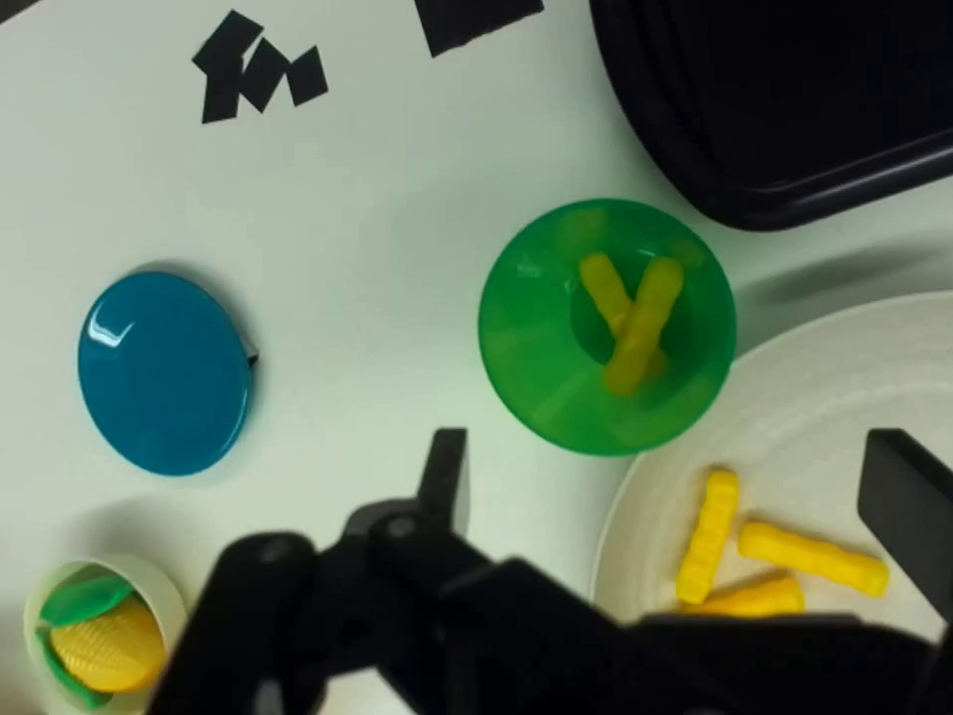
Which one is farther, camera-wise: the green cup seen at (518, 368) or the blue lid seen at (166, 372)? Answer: The blue lid
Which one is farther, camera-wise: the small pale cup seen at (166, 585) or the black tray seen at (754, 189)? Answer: The small pale cup
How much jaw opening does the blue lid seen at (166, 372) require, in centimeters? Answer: 10 cm
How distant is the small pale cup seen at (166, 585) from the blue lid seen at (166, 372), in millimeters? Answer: 103 mm
